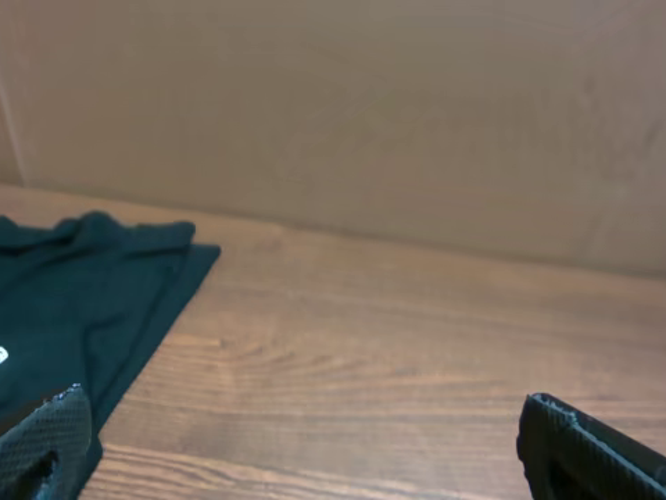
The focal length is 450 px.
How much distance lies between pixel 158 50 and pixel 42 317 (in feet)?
1.070

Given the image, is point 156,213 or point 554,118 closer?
point 554,118

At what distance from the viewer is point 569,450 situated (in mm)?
80

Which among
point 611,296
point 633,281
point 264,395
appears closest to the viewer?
point 264,395

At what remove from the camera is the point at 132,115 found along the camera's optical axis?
0.564 m

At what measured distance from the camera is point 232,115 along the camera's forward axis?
0.557 metres

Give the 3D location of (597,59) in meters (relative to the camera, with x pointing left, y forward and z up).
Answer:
(-0.286, 0.503, 0.207)

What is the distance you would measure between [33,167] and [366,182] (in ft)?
1.549

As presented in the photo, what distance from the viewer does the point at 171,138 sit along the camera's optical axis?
579 millimetres

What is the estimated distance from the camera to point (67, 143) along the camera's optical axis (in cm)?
59.2

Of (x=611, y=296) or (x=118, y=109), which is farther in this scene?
(x=611, y=296)

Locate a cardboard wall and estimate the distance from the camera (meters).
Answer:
(348, 111), 0.546 meters

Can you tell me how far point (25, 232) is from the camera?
0.490 m

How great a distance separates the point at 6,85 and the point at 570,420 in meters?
0.707

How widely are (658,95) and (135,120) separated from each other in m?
0.623

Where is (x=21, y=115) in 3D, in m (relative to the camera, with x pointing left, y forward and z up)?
(0.418, 0.577, 0.180)

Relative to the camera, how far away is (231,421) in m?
0.343

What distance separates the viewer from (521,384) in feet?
1.418
